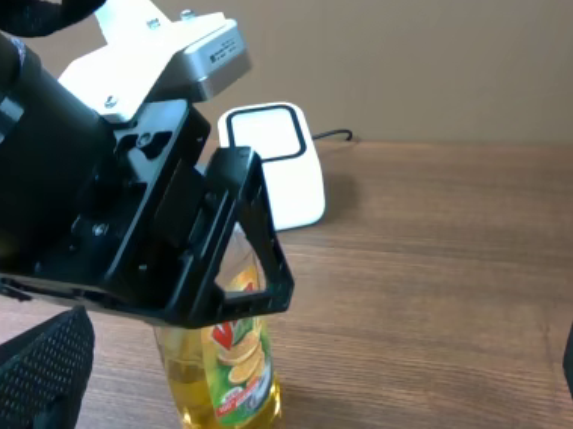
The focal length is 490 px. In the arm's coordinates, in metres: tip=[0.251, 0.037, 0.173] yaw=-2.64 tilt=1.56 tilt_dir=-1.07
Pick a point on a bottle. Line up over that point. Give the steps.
Bottle: at (218, 361)
Going straight down, the gripper lands: below the picture
Offset right in the picture ≈ -0.062 m
Offset up in the picture ≈ 0.105 m
Picture right, in the arm's axes = (cos(yaw), sin(yaw)) = (cos(-2.64), sin(-2.64)) = (-0.877, -0.481)
Picture up, in the arm's axes = (-sin(yaw), cos(yaw)) = (0.481, -0.877)
Move = offset right × picture right + offset up × picture up = -0.062 × (-0.877, -0.481) + 0.105 × (0.481, -0.877) = (0.105, -0.062) m
Target = tip + move = (0.251, 0.037) + (0.105, -0.062) = (0.356, -0.025) m
Distance to move = √(0.105² + (-0.062)²) = 0.122 m
Lined up before the move (within 0.02 m)? 0.122 ≥ 0.02, so no
